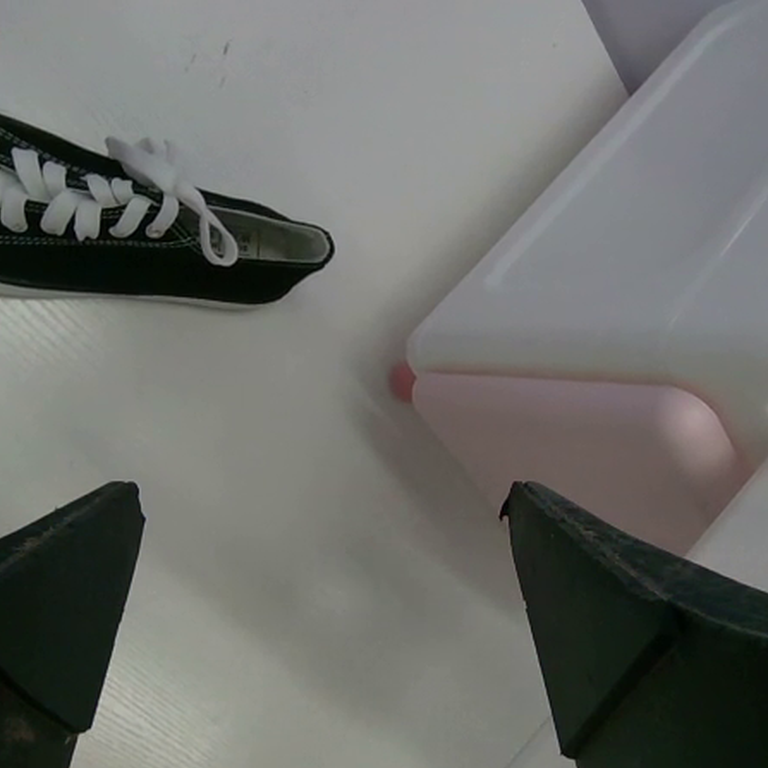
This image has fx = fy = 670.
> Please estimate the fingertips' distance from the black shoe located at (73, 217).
0.24 m.
